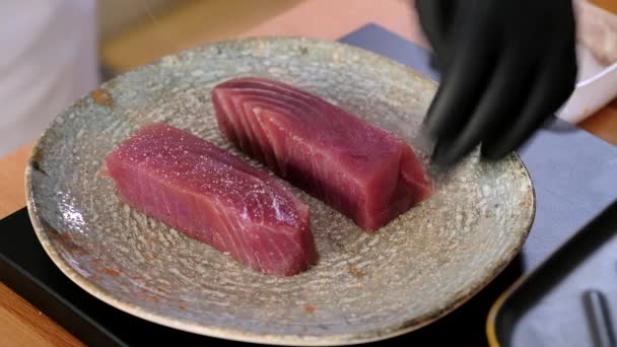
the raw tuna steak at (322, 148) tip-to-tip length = 4.9 in
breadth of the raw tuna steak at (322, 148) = 1.8 in
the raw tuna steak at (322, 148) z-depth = 25.1 in
